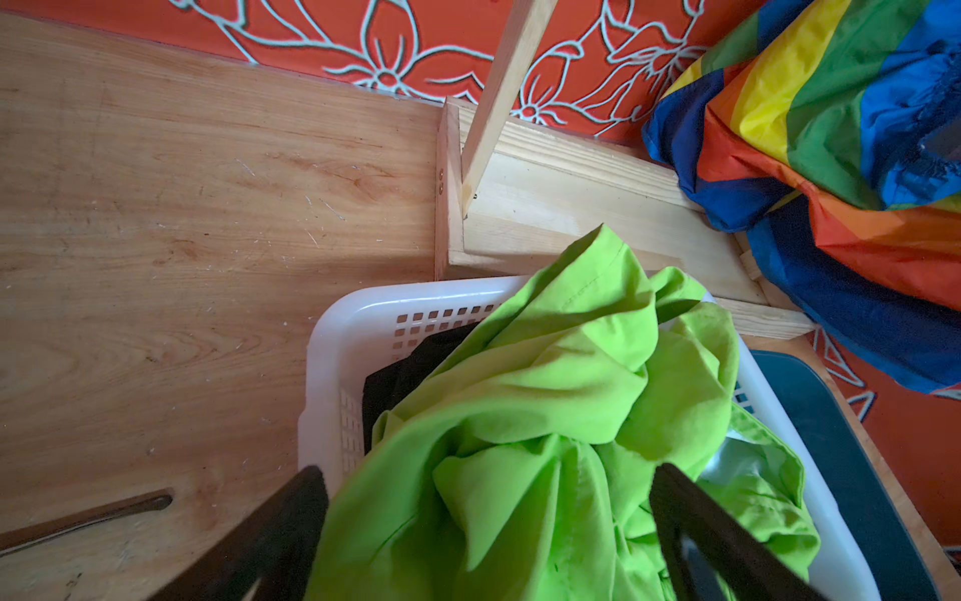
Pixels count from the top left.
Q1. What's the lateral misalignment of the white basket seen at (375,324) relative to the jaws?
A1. Left 2.7 in

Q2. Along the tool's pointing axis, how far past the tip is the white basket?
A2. About 4.5 in

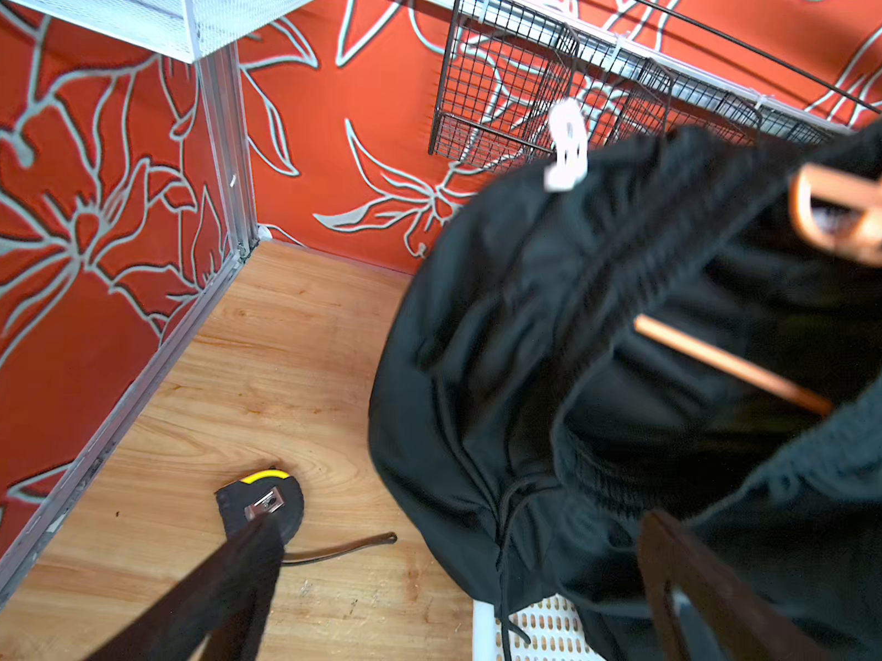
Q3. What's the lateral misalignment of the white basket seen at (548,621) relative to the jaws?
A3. Right 3.7 in

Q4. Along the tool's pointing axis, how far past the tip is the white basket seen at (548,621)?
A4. About 5.9 in

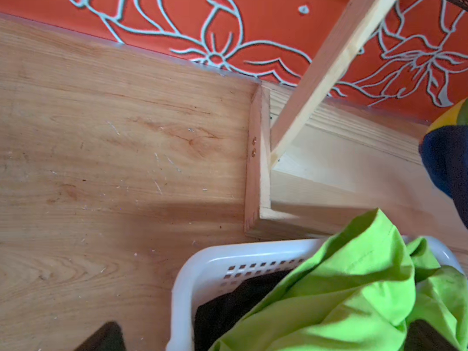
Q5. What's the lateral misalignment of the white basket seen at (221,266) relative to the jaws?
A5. Left 1.4 in

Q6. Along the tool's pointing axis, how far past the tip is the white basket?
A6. About 5.0 in

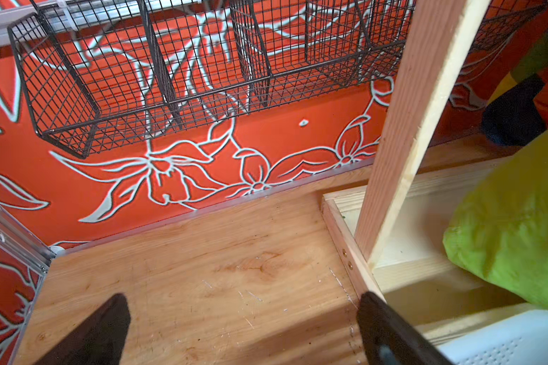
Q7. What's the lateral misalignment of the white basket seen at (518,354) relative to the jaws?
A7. Right 11.9 in

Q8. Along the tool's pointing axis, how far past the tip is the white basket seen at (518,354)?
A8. About 3.3 in

